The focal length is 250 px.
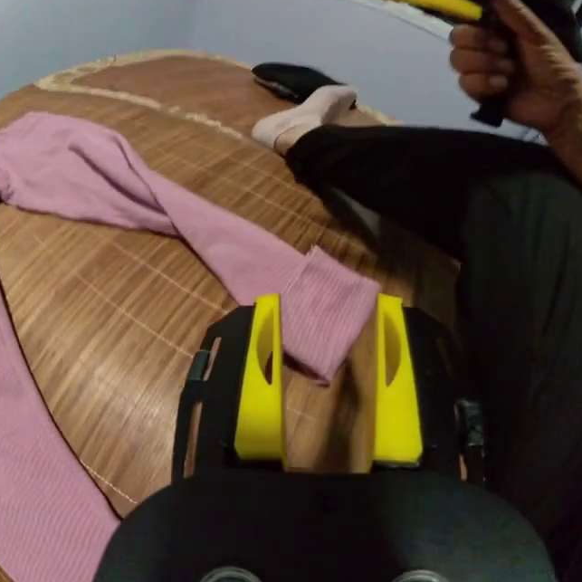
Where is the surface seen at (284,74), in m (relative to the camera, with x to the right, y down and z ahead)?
(-0.050, -0.741, 0.700)

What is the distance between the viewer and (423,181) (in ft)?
0.922

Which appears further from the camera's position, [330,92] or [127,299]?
[330,92]

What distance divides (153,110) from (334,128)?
0.443m

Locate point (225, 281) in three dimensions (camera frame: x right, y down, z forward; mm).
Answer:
(-69, -11, 266)

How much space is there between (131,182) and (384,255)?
0.378 metres

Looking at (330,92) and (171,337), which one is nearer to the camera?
(171,337)

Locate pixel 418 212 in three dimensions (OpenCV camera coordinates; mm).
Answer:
(169, -109, 307)

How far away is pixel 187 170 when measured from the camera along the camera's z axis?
37.2 centimetres

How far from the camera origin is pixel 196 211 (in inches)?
11.00

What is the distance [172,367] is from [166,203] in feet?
0.606

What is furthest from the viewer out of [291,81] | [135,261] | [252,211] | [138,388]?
[291,81]

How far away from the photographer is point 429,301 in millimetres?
354

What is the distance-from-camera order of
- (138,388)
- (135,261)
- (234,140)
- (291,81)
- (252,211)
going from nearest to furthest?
(138,388) → (135,261) → (252,211) → (234,140) → (291,81)

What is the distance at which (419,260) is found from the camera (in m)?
0.407

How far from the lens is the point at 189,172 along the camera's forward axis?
369 millimetres

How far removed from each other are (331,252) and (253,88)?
2.531 ft

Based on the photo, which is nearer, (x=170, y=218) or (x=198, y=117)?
(x=170, y=218)

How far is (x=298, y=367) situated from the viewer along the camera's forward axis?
237 millimetres

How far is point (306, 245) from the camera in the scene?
34.5 cm

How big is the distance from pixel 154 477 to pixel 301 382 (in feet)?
0.504

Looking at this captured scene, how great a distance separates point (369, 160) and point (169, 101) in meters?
0.566

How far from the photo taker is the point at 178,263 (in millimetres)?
272
